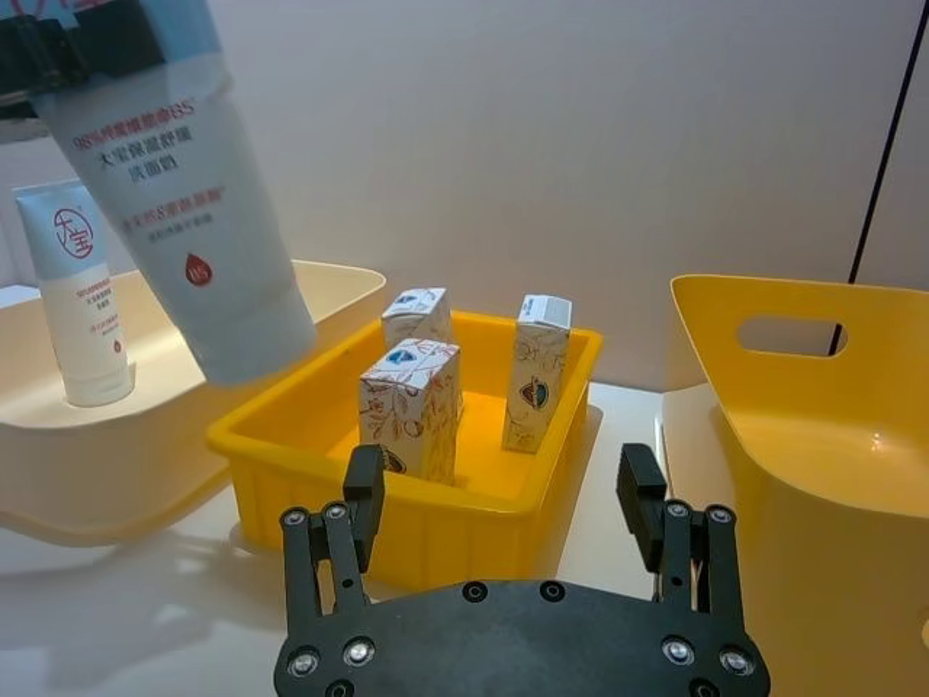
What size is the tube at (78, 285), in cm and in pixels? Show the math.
Physical span ≈ 17.4 cm
Endpoints: (52, 184), (108, 402)
Span in pixels = sqrt((108 - 52)^2 + (402 - 184)^2) = 225 px
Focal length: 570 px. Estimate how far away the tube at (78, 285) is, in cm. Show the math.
Depth = focal length * physical span / span in pixels = 570 * 17.4 / 225 = 44.1 cm
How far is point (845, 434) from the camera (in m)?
0.442
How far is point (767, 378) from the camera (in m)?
0.454
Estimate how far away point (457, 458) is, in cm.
40.4
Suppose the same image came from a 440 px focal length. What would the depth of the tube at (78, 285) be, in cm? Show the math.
Depth = focal length * physical span / span in pixels = 440 * 17.4 / 225 = 34.0 cm
